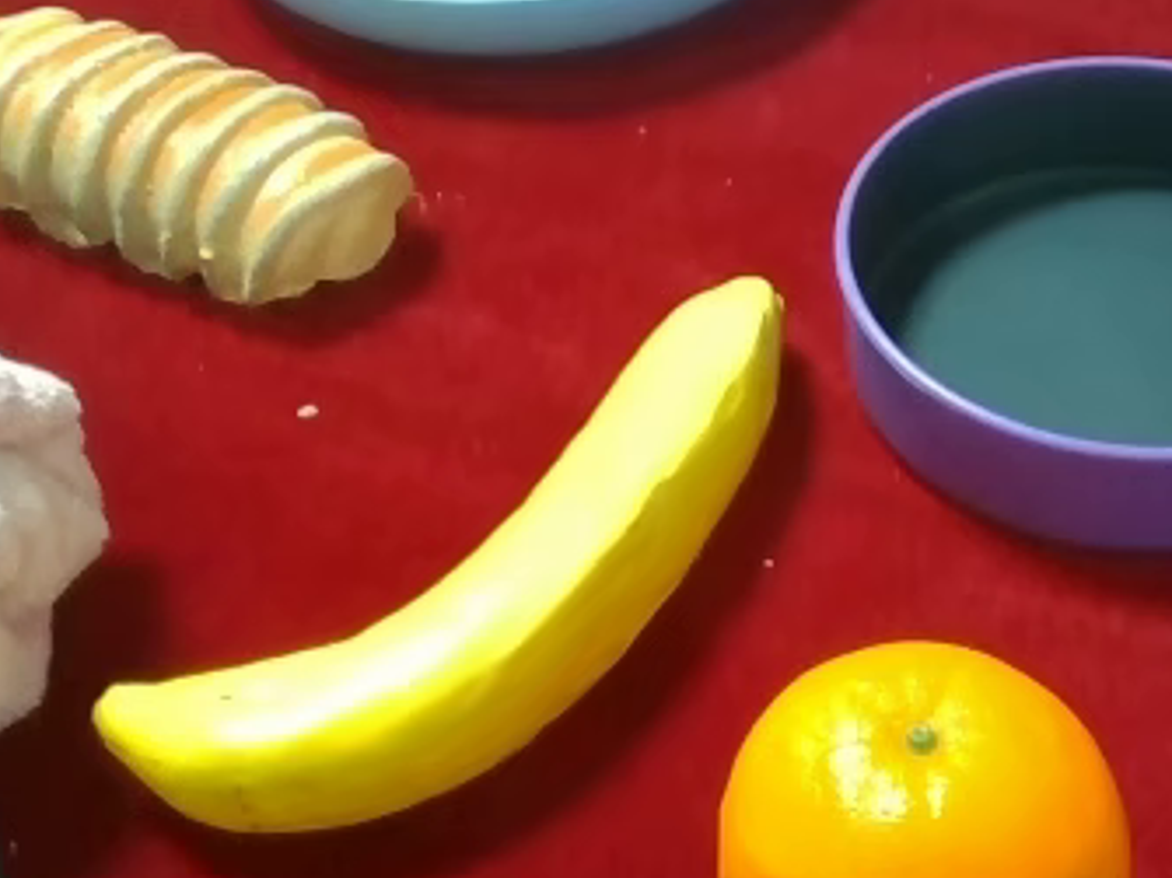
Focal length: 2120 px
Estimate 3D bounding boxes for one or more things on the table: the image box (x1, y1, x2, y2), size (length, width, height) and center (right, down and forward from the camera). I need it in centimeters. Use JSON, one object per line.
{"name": "yellow banana", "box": [94, 276, 784, 833], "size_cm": [17.8, 5.9, 3.6], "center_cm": [-1.1, 3.2, 47.2]}

